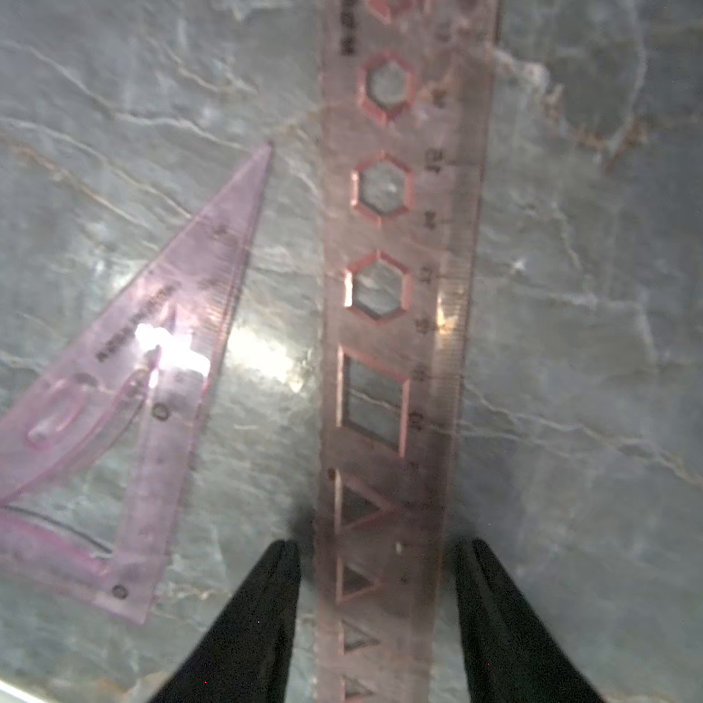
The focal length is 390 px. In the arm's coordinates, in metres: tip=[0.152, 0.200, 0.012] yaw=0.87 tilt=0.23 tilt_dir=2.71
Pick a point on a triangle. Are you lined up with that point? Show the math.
Triangle: at (135, 372)
Spot straight below the gripper: (376, 550)
Error right in the image: about -0.057 m
Error up in the image: about 0.044 m
Image right, in the arm's axes = (cos(yaw), sin(yaw)) = (cos(0.87), sin(0.87)) = (0.645, 0.764)
Image up, in the arm's axes = (-sin(yaw), cos(yaw)) = (-0.764, 0.645)
Move = error right * image right + error up * image up = -0.057 * (0.645, 0.764) + 0.044 * (-0.764, 0.645) = (-0.070, -0.015) m
Target = tip + move = (0.152, 0.200) + (-0.070, -0.015) = (0.082, 0.185) m
Length of the move = sqrt((-0.070)^2 + (-0.015)^2) = 0.072 m
Lined up (within 0.02 m)? 0.072 >= 0.02, so no
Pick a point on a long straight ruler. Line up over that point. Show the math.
Long straight ruler: at (404, 52)
Spot straight below the gripper: (376, 550)
Error right in the image: about 0.004 m
Error up in the image: about 0.103 m
Image right, in the arm's axes = (cos(yaw), sin(yaw)) = (cos(0.87), sin(0.87)) = (0.645, 0.764)
Image up, in the arm's axes = (-sin(yaw), cos(yaw)) = (-0.764, 0.645)
Move = error right * image right + error up * image up = 0.004 * (0.645, 0.764) + 0.103 * (-0.764, 0.645) = (-0.076, 0.069) m
Target = tip + move = (0.152, 0.200) + (-0.076, 0.069) = (0.076, 0.269) m
Length of the move = sqrt((-0.076)^2 + 0.069^2) = 0.103 m
Lined up before the move (within 0.02 m)? 0.103 >= 0.02, so no
